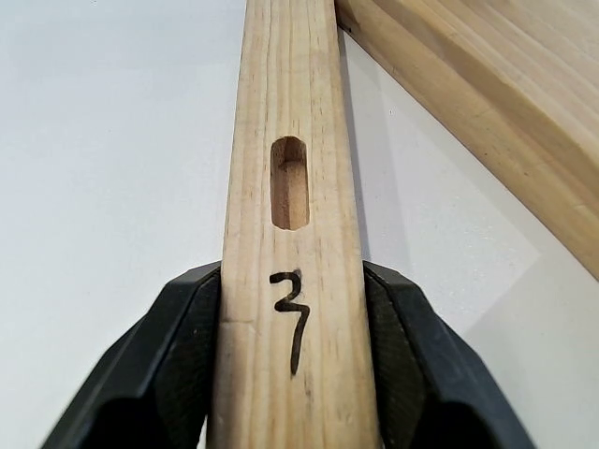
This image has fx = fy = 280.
[request] Depth to the point at (372, 421), please. Give it in millimetres. Answer in JSON.
[reply] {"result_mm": 66}
[request] please estimate depth for the loose leg at (291, 187)
Give it in millimetres. Answer in JSON.
[reply] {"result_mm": 107}
[request] Looking at this photo, what's the depth of the point at (364, 374)? Give it in millimetres. Answer in JSON.
[reply] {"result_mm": 69}
[request] Estimate the distance between the camera and the point at (136, 224). Give it in millimetres. Answer in JSON.
[reply] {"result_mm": 108}
[request] I'd like the distance from the camera to the point at (509, 50). Give it in millimetres. Answer in JSON.
[reply] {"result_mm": 107}
